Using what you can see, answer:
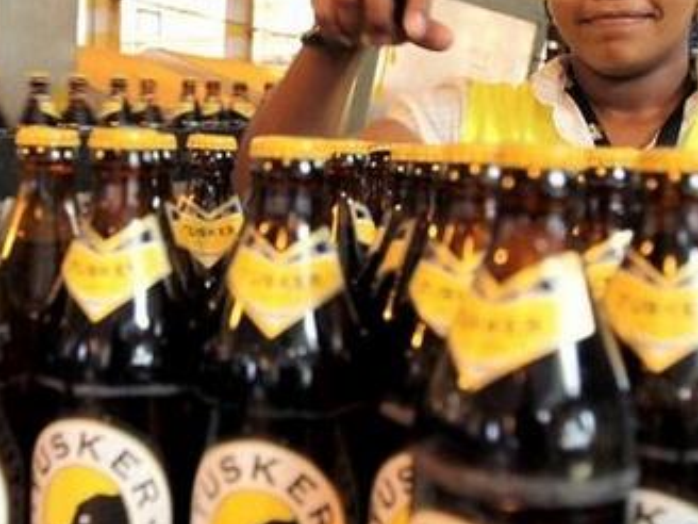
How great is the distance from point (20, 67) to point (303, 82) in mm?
2578

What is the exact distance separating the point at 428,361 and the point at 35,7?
329 centimetres

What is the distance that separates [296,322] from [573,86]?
122 cm

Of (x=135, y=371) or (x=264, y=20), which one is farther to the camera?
(x=264, y=20)

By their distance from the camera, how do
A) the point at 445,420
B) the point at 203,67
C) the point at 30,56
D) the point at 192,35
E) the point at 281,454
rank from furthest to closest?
1. the point at 192,35
2. the point at 203,67
3. the point at 30,56
4. the point at 281,454
5. the point at 445,420

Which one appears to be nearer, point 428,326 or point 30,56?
point 428,326

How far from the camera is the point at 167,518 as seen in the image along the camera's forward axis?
0.62 m

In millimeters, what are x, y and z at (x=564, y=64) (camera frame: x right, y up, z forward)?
(386, 351, 1721)

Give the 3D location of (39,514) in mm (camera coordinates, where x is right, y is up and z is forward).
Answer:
(-190, -156, 637)

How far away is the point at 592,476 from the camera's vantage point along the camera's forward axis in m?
0.46

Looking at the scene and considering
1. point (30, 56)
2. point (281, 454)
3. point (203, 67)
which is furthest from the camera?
point (203, 67)

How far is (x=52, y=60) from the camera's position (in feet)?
12.0

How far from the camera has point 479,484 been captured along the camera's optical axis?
46cm

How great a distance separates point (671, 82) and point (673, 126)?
8 cm

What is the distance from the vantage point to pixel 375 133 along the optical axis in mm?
1737

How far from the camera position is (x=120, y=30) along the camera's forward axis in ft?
38.1

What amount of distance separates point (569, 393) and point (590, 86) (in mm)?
1265

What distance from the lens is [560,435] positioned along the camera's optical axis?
469 millimetres

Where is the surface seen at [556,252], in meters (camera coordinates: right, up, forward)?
(0.11, 0.00, 0.51)

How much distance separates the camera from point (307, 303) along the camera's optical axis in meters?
0.61

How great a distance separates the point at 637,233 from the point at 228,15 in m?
13.4

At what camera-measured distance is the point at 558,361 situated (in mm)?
484

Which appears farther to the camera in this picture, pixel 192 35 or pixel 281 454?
pixel 192 35
